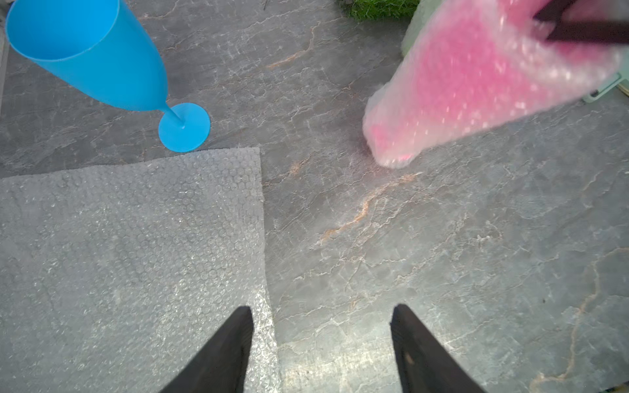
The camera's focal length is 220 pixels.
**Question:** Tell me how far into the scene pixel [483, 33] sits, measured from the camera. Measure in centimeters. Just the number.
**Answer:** 12

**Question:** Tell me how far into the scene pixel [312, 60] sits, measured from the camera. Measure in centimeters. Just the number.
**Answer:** 36

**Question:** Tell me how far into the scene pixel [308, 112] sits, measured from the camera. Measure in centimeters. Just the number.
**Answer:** 34

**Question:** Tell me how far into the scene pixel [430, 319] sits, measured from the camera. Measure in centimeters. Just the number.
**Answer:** 28

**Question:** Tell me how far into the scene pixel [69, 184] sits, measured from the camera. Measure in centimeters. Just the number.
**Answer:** 31

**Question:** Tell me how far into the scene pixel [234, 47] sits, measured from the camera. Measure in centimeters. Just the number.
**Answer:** 36

